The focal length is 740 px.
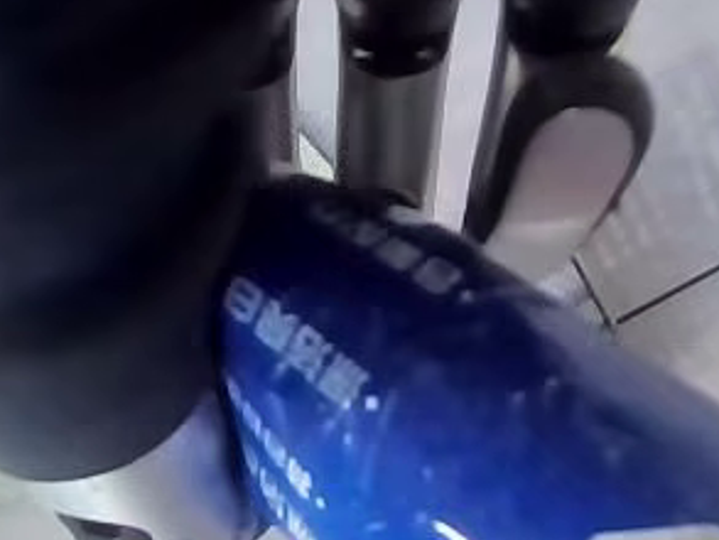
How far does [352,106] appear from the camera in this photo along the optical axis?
4.29 inches

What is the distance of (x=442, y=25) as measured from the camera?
0.318 feet

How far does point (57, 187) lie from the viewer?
5.7 centimetres

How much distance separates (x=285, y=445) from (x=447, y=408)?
2.0 cm

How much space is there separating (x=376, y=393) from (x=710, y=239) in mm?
609

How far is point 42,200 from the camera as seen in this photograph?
0.06m

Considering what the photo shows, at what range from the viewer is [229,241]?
3.14 inches

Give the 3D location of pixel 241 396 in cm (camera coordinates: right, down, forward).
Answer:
(-1.3, 1.4, 8.2)

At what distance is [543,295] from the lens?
0.254ft

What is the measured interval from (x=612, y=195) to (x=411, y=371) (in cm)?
5.8

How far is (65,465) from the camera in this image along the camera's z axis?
7.2cm

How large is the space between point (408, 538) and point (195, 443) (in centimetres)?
2.8

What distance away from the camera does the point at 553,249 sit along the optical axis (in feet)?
0.39

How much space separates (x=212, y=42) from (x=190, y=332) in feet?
0.09

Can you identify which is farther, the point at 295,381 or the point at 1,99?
the point at 295,381

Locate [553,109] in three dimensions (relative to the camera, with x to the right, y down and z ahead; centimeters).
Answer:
(2.3, -1.9, 10.0)

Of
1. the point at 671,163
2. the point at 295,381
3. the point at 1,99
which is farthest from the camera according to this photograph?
the point at 671,163

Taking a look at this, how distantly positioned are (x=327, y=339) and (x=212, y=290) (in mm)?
14

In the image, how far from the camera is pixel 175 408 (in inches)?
3.00

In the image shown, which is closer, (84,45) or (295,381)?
(84,45)

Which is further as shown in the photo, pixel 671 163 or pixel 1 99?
pixel 671 163

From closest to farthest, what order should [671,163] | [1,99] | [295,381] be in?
[1,99]
[295,381]
[671,163]

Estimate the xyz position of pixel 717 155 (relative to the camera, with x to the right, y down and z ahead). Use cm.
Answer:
(24.1, -7.3, 57.1)
